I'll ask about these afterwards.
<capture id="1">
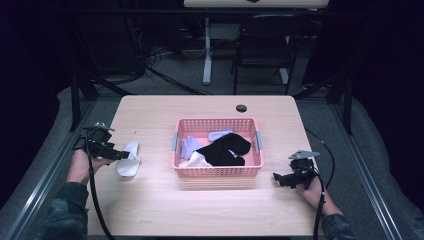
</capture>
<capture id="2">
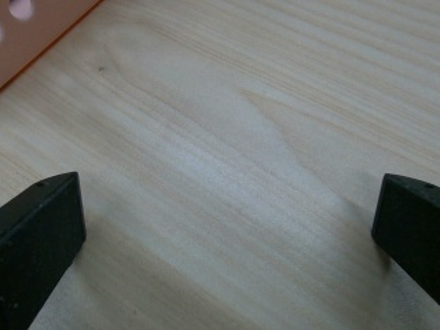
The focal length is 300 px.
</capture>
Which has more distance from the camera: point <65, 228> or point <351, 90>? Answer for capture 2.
Point <351, 90>
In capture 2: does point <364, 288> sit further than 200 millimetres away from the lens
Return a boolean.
False
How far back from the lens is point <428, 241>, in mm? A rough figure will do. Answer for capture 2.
73 millimetres
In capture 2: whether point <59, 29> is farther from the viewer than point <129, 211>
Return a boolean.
True
